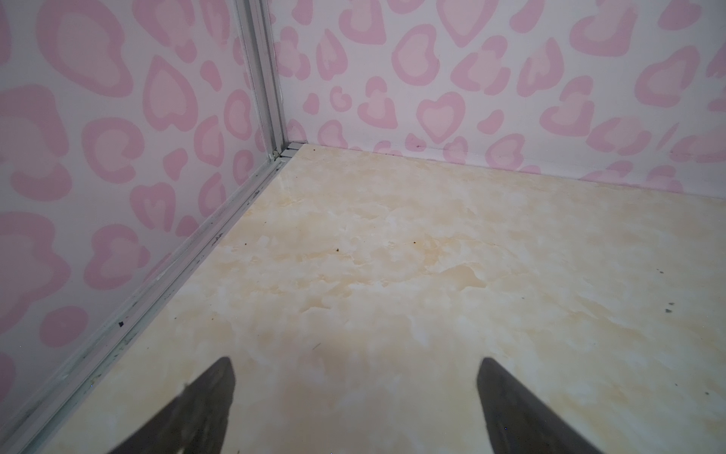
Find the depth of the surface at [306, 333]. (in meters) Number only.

0.212

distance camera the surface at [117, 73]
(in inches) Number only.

9.6

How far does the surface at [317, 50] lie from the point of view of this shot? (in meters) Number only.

0.401

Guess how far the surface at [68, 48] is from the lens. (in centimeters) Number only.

20.9

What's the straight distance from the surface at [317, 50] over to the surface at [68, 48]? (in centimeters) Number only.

28.9

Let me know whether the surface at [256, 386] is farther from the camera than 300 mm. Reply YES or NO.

NO

